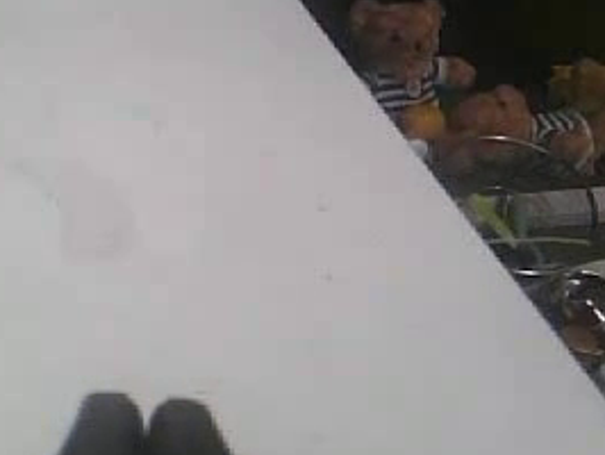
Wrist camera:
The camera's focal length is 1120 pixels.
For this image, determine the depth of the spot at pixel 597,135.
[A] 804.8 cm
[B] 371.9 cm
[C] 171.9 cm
C
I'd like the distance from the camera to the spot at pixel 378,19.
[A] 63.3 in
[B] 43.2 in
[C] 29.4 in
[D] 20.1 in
A
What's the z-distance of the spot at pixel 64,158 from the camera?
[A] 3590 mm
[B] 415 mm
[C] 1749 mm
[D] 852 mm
B
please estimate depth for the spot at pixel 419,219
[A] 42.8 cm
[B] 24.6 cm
A
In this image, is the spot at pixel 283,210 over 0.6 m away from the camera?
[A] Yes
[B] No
B
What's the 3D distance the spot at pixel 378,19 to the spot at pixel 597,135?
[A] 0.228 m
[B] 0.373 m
B
